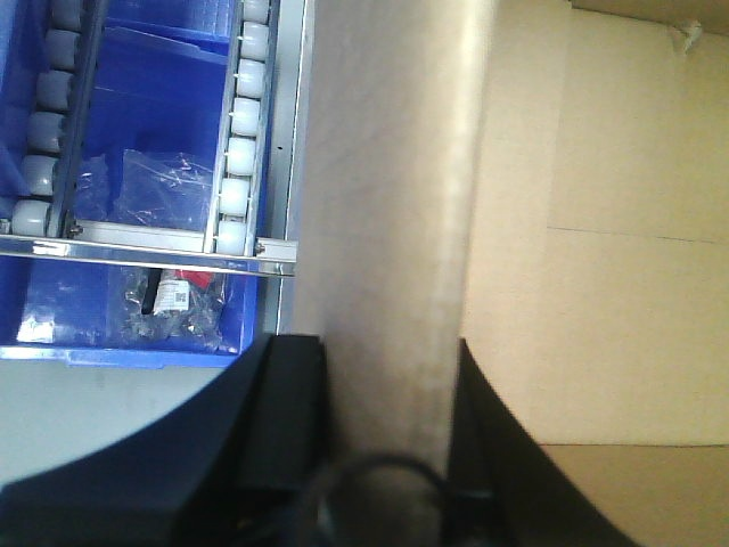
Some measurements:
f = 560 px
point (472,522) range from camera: 74 millimetres
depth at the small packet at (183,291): 861 millimetres
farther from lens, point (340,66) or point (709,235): point (709,235)
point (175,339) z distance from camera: 879 millimetres
